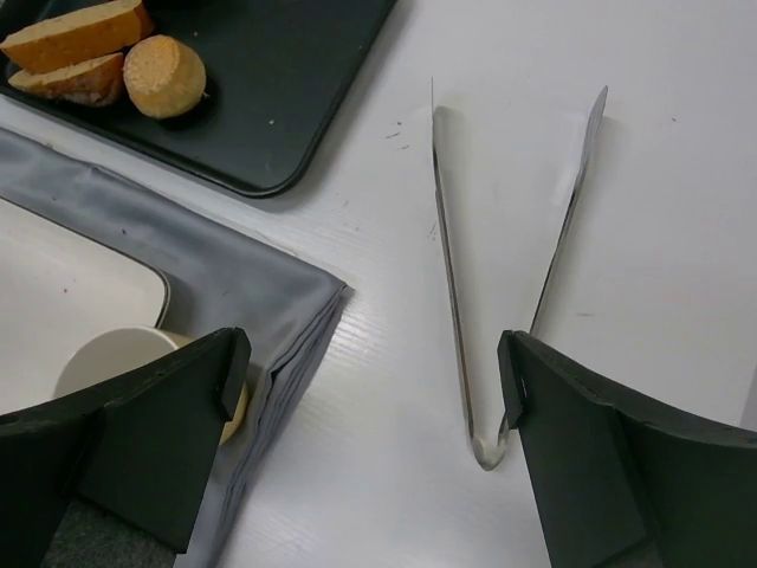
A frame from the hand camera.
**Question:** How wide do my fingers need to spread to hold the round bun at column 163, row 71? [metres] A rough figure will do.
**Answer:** 0.06 metres

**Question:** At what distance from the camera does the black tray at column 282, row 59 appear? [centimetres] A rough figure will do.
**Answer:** 39 centimetres

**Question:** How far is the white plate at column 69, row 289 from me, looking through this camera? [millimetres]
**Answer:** 354 millimetres

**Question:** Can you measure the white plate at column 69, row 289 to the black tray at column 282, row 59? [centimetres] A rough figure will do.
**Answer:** 25 centimetres

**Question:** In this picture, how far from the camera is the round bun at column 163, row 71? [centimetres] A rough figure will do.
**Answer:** 36 centimetres

